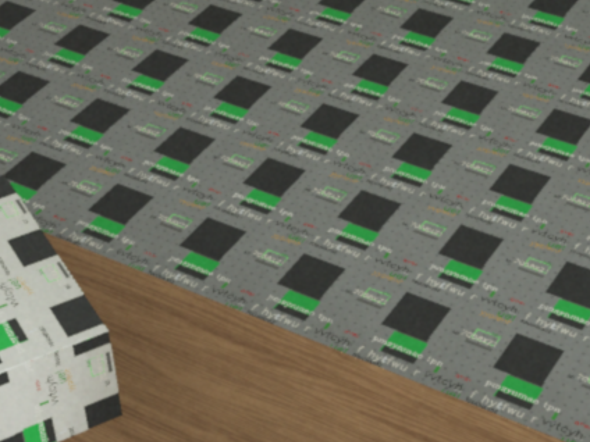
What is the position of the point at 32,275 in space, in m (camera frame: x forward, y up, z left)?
(1.034, -0.039, 0.186)

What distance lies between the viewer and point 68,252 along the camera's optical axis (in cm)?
118.4

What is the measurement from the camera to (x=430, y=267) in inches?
97.92

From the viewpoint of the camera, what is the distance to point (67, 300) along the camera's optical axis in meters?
1.013

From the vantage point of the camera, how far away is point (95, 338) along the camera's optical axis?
3.237 ft

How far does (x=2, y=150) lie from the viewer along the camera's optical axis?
2788 mm

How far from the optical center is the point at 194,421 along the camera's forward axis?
1036 millimetres

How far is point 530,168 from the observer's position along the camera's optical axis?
2688mm

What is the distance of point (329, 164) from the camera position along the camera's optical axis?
107.05 inches

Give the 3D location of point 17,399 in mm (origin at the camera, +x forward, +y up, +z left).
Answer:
(983, -120, 187)

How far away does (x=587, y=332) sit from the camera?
2.351 metres

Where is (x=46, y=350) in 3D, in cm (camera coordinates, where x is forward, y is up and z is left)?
(97.5, -8.7, 16.6)
